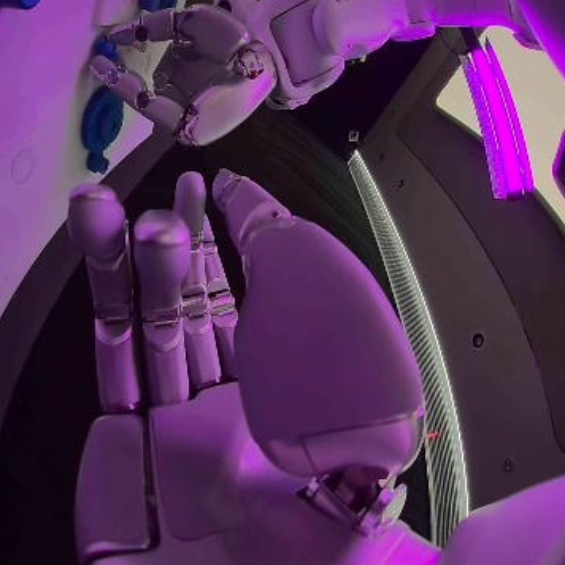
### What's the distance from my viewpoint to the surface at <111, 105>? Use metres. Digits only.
0.14

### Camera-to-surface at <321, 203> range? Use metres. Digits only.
1.59

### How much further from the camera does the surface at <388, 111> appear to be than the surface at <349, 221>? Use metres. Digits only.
0.52

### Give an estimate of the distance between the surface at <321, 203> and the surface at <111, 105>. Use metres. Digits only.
1.57

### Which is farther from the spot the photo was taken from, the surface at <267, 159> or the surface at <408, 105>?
surface at <408, 105>

